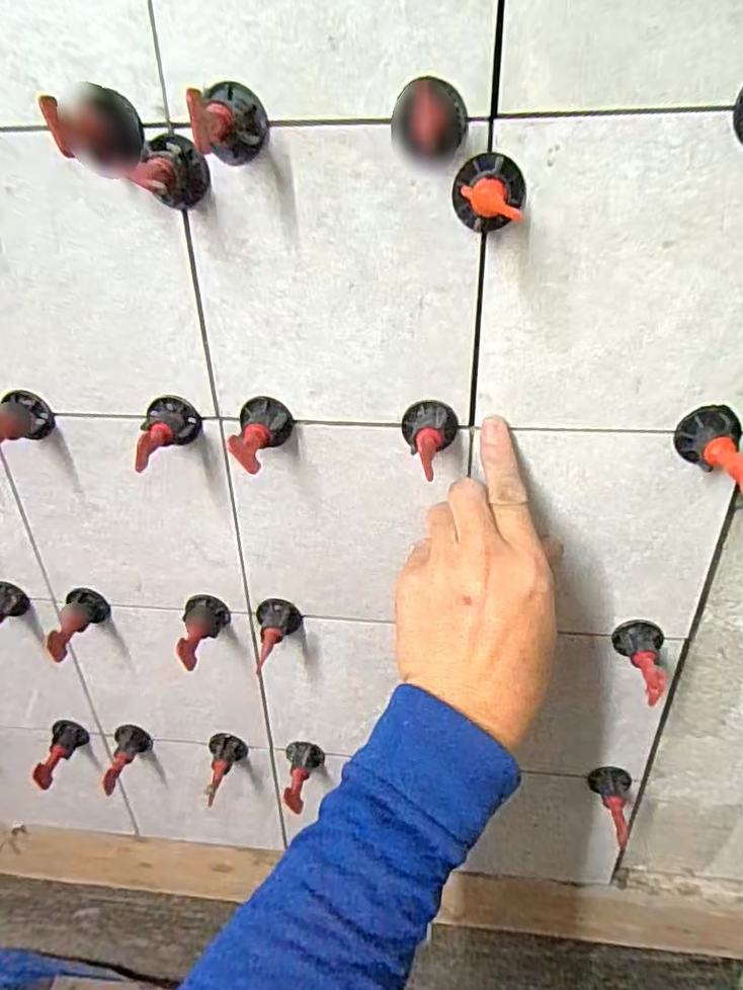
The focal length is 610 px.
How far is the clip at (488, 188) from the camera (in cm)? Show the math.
Opposite edges: (487, 151), (487, 234)
Actual span ≈ 3.7 cm
Span in the image = 234 − 151 = 83 px
Depth = focal length × actual span ÷ span in the image = 610 × 3.7 ÷ 83 = 27.2 cm
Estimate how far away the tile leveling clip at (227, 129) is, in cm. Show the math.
Opposite edges: (228, 80), (229, 165)
Actual span ≈ 3.6 cm
Span in the image = √((229 − 228)² + (165 − 80)²) = 85 px
Depth = focal length × actual span ÷ span in the image = 610 × 3.6 ÷ 85 = 25.8 cm
